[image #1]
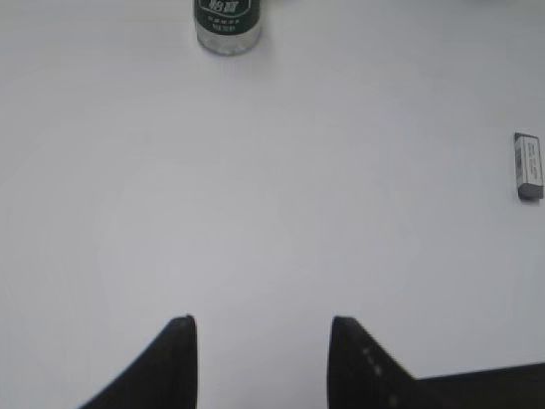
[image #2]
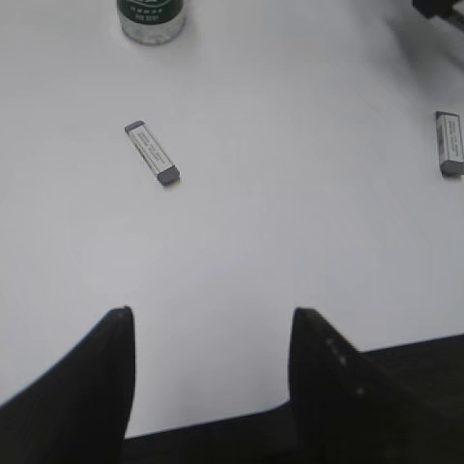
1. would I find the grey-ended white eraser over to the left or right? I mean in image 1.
right
